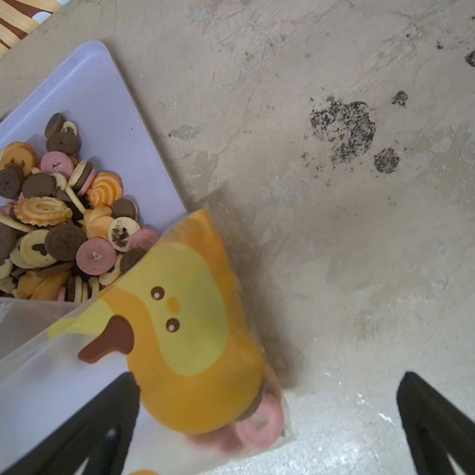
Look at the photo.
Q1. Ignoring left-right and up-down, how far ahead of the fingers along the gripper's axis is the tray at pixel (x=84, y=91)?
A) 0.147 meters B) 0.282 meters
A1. B

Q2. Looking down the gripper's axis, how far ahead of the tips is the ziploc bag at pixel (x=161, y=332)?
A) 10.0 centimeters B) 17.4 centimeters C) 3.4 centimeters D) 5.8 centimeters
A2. D

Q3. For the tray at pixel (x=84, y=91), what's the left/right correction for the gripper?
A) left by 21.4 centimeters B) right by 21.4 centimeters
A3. A

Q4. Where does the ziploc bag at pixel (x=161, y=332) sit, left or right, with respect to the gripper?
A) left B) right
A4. A

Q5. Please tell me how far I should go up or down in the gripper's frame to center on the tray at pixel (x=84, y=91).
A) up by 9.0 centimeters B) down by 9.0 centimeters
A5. A

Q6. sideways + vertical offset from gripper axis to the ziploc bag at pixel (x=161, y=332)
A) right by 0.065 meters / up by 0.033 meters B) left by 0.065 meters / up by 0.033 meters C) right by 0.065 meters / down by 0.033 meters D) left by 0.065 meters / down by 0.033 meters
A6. D

